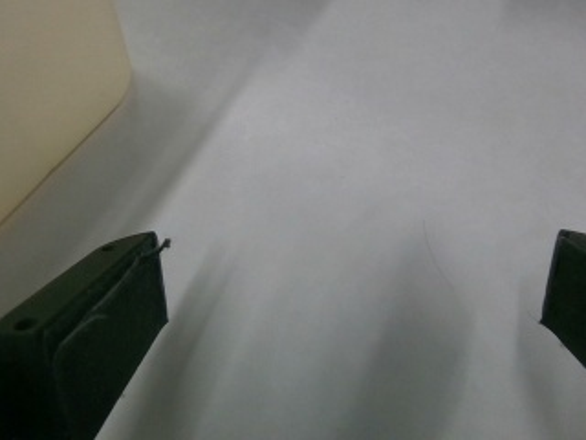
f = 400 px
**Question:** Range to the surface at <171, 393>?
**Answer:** approximately 0.101 metres

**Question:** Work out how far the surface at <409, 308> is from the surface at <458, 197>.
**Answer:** approximately 0.044 metres

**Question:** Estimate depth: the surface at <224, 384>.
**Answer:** approximately 0.102 metres

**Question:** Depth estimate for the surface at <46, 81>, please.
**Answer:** approximately 0.112 metres

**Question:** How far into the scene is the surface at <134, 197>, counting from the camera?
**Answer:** approximately 0.126 metres

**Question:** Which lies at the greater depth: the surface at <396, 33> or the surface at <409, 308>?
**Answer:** the surface at <396, 33>

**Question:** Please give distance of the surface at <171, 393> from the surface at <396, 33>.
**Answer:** approximately 0.161 metres

